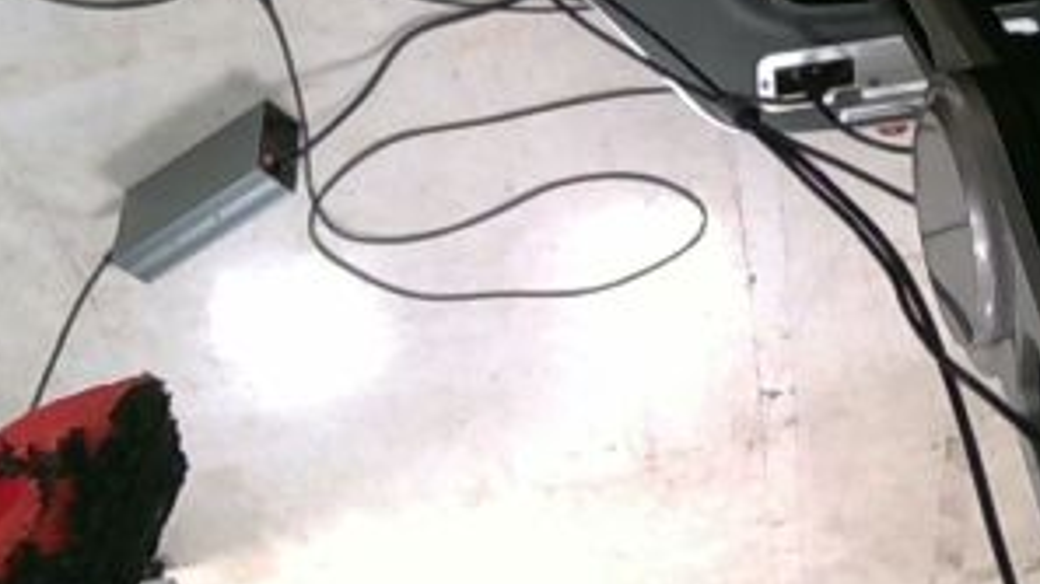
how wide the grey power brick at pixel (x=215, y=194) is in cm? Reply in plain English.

To fit around the grey power brick at pixel (x=215, y=194), the fingers should spread 7.6 centimeters.

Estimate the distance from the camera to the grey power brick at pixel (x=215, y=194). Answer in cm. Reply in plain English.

The range from the camera to the grey power brick at pixel (x=215, y=194) is 107.6 centimeters.

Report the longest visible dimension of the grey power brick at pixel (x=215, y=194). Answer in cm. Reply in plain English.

Along its longest axis, the grey power brick at pixel (x=215, y=194) measures 18.6 centimeters.

